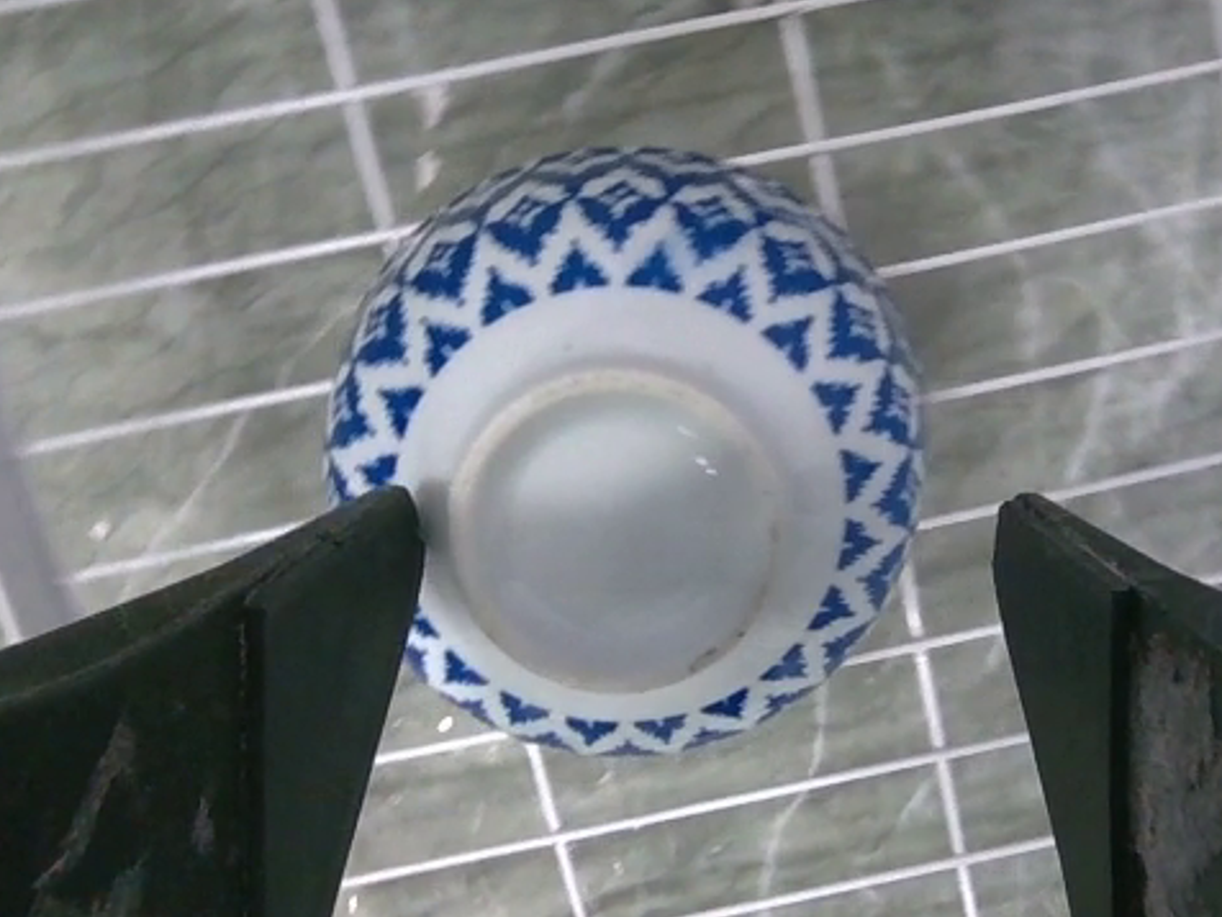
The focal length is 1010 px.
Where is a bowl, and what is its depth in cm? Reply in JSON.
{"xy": [632, 378], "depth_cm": 13.3}
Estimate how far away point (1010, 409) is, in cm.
25.4
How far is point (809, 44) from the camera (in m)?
0.236
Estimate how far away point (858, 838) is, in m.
0.270
